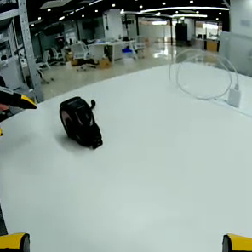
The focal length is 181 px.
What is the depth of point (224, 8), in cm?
380.3
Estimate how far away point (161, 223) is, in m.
0.20
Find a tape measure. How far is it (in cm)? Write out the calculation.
Position in the image: (79, 121)
Opposite edges: (75, 97), (84, 146)
Size in pixels = √((84 − 75)² + (146 − 97)²) = 50 px
Real size ≈ 9.5 cm
Depth = focal length × real size ÷ size in pixels = 181 × 9.5 ÷ 50 = 34.4 cm
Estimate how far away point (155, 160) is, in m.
0.29
